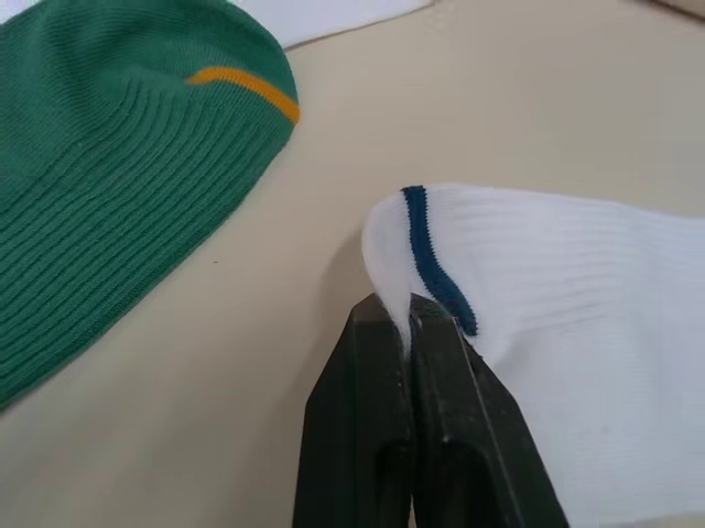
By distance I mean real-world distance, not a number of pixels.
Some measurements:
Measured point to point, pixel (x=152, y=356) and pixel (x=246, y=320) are 2.2 centimeters apart.
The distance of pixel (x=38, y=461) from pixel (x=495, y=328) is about 10.2 centimeters.
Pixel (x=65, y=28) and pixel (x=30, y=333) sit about 8.4 centimeters from each other.
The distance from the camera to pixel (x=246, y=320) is 10.4 centimeters.
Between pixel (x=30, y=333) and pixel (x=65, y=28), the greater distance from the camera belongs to pixel (x=65, y=28).
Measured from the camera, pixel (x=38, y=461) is 8.5 centimeters away.
